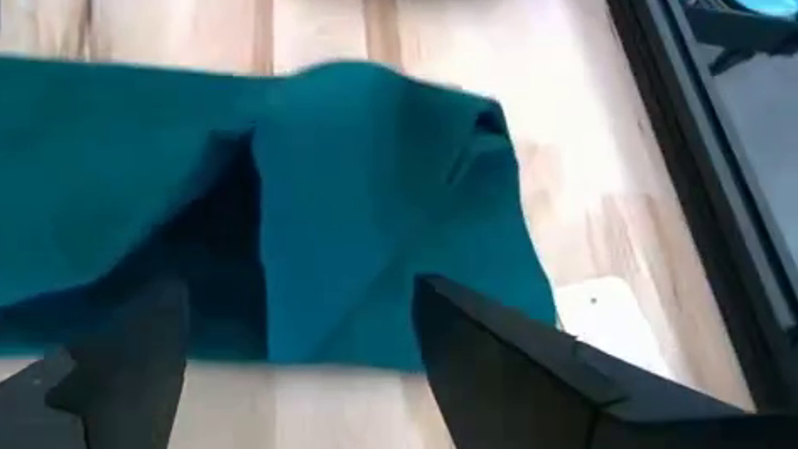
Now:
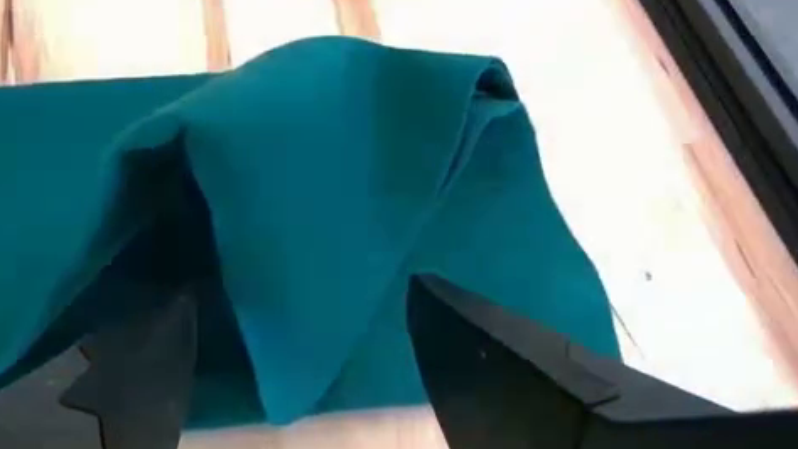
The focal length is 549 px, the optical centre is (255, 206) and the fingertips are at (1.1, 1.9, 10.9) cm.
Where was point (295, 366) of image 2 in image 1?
[297, 323]
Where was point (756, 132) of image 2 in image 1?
[705, 193]
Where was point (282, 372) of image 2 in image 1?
[290, 325]
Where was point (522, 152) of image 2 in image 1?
[504, 182]
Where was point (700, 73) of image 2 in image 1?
[670, 138]
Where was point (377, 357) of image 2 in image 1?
[363, 326]
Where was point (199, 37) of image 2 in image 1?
[248, 42]
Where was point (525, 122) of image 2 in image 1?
[511, 158]
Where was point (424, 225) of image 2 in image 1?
[413, 227]
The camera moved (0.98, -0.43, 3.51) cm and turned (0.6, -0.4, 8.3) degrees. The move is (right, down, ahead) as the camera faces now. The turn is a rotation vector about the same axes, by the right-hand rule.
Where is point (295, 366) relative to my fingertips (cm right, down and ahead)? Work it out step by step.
Match in image 1: (297, 323)
Lens distortion: small
Corrected for the turn = (297, 323) rotated by (-0.6, 0.4, -8.3) degrees = (318, 321)
Disparity in y = 321 - 366 = -45 px
Pixels from centre = 321 - 206 = 115 px
Depth = (focal length · move down - pixels from centre · move ahead) / disparity = (549 · (-0.43) - 115 · 3.51) / (-45) = (-236.07 - 403.65) / (-45) = -639.72 / (-45) = 14.2 cm
Right of the camera = (x - centre x) · depth / focal length = (295 - 255) · 14.2 / 549 = 1.0 cm
Down from the camera = (y - centre y) · depth / focal length = (366 - 206) · 14.2 / 549 = 4.1 cm
From the fingertips = (right, down, depth) - fingertips = (1.0, 4.1, 14.2) - (1.1, 1.9, 10.9) = (-0.1, 2.2, 3.3) cm
Is that point where the fingertips would close? no
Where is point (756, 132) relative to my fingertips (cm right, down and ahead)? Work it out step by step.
Match in image 1: (705, 193)
Lens distortion: small
Corrected for the turn = (705, 193) rotated by (-0.6, 0.4, -8.3) degrees = (705, 133)
Disparity in x = 705 - 756 = -51 px
Pixels from centre = 705 - 255 = 450 px
Depth = (focal length · move right - pixels from centre · move ahead) / disparity = (549 · 0.98 - 450 · 3.51) / (-51) = (538.02 - 1579.5) / (-51) = -1041.48 / (-51) = 20.4 cm
Right of the camera ≈ 18.9 cm
Down from the camera ≈ -2.8 cm
From the fingertips = (right, down, depth) - fingertips = (18.9, -2.8, 20.4) - (1.1, 1.9, 10.9) = (17.8, -4.7, 9.5) cm
Is that point where the fingertips would close? no
